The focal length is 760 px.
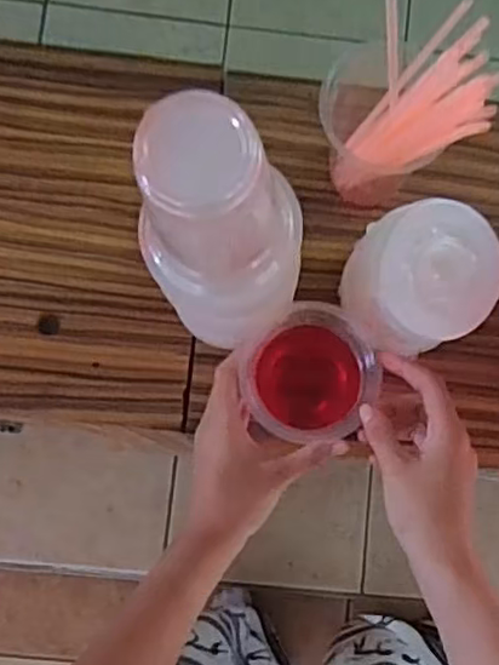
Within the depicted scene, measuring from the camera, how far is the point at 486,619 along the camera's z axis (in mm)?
376

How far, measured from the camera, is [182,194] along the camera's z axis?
336mm

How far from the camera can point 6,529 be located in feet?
3.85

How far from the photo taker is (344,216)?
61.5cm

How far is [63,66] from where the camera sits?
2.123 feet

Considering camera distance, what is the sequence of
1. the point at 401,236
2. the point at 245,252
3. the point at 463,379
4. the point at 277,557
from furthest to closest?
the point at 277,557 > the point at 463,379 > the point at 401,236 > the point at 245,252

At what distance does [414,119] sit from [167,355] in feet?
0.82

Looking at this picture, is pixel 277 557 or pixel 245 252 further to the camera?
pixel 277 557

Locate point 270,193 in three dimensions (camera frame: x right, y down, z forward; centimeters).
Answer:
(1.1, -7.1, 39.3)

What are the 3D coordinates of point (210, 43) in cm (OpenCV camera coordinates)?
(-6.5, -49.6, 134.1)

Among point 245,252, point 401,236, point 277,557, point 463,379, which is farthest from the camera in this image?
point 277,557

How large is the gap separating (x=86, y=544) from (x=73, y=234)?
0.72 metres

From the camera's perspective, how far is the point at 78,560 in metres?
1.18

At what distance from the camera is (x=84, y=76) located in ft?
2.11

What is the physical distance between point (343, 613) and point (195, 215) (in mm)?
1060

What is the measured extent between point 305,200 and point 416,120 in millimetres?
142

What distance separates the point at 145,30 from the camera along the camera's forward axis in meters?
1.34

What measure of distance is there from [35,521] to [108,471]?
5.18 inches

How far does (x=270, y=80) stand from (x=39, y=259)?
234 millimetres

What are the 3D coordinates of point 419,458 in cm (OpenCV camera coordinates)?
(9.9, 7.3, 42.8)

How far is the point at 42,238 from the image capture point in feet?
2.00

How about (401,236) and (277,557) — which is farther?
(277,557)

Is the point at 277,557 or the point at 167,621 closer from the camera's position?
the point at 167,621
